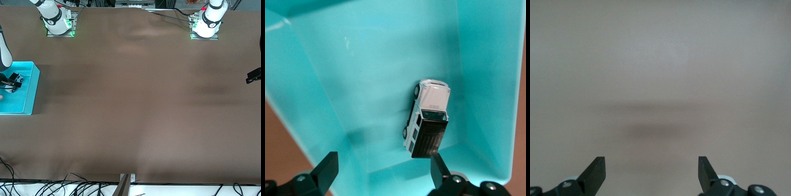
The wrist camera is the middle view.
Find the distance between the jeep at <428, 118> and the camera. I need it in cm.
23.3
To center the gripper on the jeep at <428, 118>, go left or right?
right
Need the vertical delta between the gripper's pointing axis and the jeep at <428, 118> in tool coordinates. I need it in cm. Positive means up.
2.2
